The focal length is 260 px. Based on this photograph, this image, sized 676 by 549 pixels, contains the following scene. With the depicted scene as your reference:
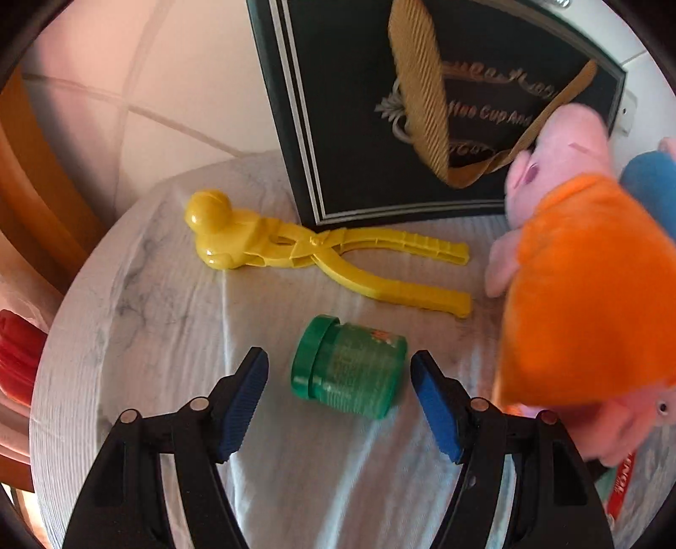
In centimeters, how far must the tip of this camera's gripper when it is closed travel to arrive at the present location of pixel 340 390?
3.6

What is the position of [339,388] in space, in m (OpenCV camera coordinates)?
(0.001, 0.040, 0.095)

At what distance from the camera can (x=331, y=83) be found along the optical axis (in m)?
0.090

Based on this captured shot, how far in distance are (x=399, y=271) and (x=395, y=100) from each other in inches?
3.89

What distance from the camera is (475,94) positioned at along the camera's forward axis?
0.092 metres

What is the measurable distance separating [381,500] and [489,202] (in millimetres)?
198

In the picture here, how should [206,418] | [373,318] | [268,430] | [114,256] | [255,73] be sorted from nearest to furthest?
[206,418], [268,430], [373,318], [255,73], [114,256]

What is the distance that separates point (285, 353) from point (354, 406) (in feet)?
0.174

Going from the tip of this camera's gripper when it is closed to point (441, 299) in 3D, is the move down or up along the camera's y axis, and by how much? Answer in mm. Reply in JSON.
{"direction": "up", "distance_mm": 27}

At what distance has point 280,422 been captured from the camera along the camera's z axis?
113 millimetres

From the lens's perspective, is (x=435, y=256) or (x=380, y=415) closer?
(x=380, y=415)

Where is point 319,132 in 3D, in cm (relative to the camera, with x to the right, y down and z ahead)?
(-0.8, -7.6, 11.3)

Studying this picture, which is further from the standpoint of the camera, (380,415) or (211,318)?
(211,318)

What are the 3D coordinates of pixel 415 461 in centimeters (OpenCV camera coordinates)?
(3.7, 8.4, 9.8)

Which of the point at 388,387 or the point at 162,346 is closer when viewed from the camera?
the point at 388,387

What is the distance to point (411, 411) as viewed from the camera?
112mm

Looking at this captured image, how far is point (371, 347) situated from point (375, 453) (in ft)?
0.178

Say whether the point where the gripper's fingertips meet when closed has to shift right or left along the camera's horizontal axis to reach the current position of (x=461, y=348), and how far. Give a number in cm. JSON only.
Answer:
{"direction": "right", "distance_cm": 6.8}

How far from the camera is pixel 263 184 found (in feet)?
0.739

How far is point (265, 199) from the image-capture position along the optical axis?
0.691ft

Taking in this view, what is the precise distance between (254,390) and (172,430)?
4.2cm

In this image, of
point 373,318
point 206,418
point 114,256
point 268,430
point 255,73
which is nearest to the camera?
point 206,418

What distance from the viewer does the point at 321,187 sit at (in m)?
0.144

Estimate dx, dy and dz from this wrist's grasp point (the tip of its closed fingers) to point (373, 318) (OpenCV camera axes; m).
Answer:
(0.021, -0.016, 0.011)

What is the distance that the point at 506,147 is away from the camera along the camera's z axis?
11.9 cm

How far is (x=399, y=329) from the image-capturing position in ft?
0.446

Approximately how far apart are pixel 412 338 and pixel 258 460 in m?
0.102
